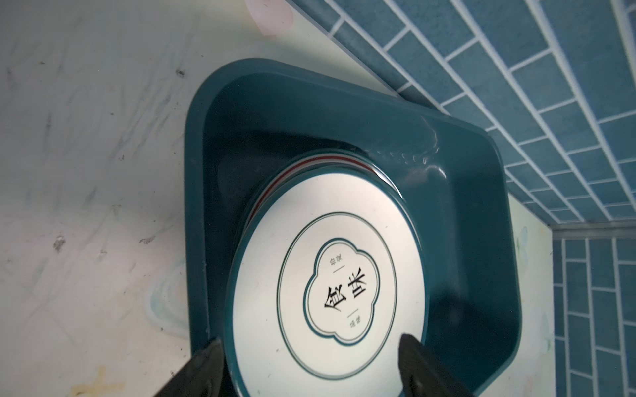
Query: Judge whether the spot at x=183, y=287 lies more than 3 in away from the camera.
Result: Yes.
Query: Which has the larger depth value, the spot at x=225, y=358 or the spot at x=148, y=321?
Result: The spot at x=148, y=321.
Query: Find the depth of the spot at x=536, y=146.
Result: 14.5 in.
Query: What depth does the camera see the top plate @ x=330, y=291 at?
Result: 6.8 in.
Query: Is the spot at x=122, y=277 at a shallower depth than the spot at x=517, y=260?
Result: Yes.
